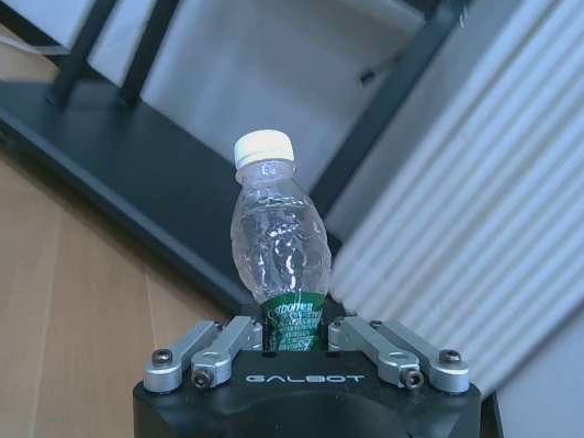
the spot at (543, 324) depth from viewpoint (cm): 60.3
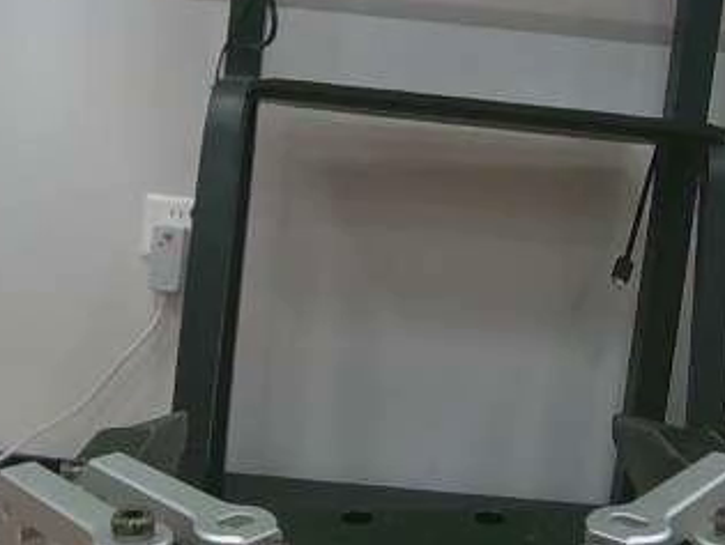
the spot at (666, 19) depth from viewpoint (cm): 88.3
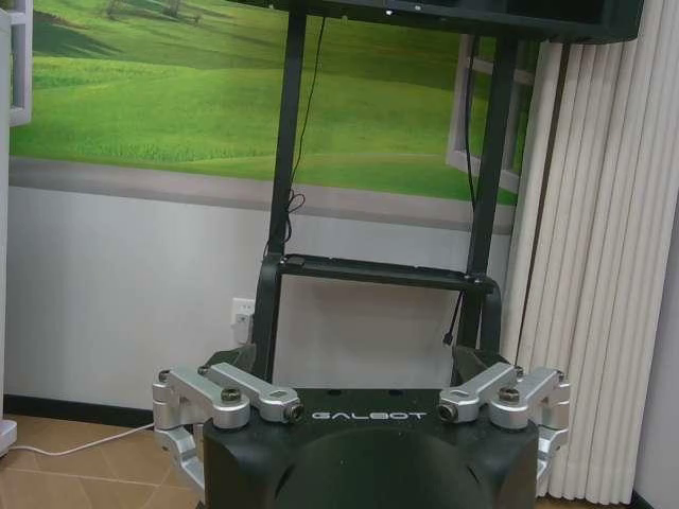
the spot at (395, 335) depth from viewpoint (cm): 95.7
